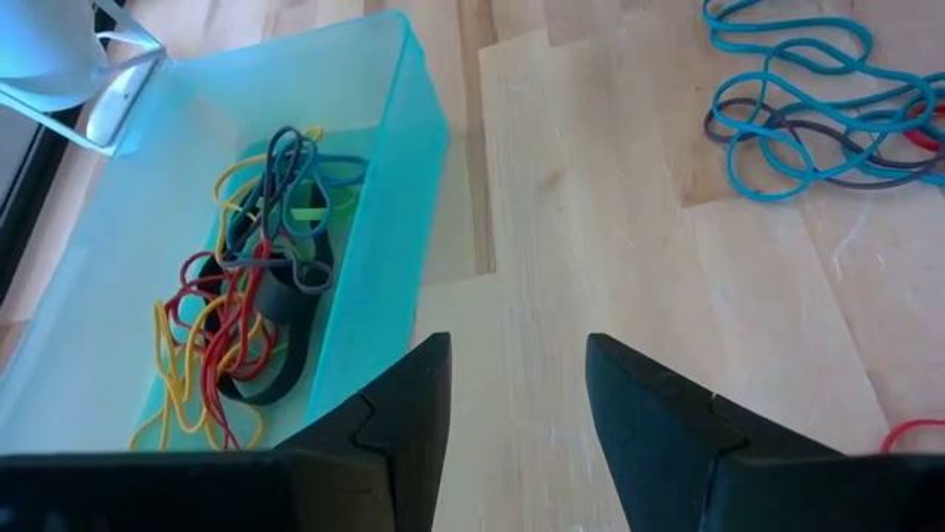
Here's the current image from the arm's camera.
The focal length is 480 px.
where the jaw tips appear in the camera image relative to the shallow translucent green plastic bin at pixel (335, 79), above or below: below
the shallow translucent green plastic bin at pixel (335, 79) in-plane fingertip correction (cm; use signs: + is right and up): [-9.1, +6.5]
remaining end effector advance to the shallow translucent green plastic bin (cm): 19.7
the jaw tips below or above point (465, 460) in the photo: above
